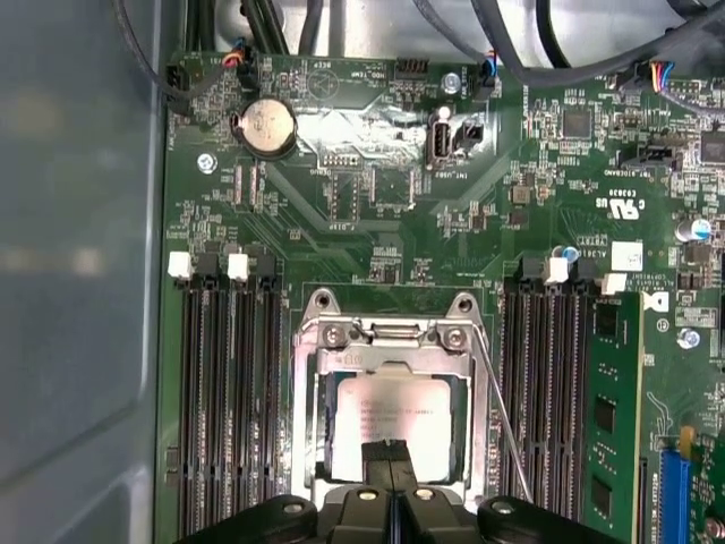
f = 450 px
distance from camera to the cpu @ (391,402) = 16.8 cm
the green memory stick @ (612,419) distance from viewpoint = 15.7 cm
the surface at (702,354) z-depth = 18.1 cm
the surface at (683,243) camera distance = 18.1 cm
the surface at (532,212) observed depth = 17.9 cm
